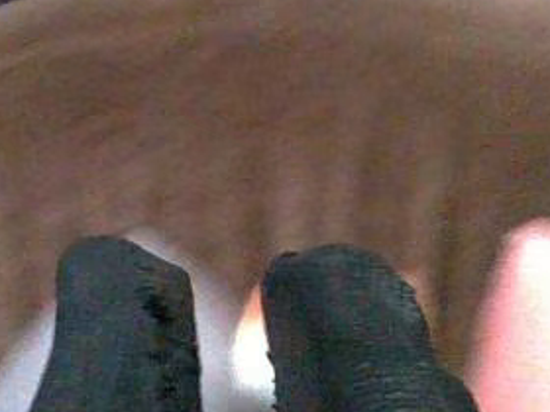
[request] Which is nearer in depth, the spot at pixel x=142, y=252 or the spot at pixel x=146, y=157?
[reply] The spot at pixel x=142, y=252 is closest.
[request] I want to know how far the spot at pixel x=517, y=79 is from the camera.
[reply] The spot at pixel x=517, y=79 sits about 415 mm away.
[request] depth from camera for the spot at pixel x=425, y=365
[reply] I'd estimate 69 mm.
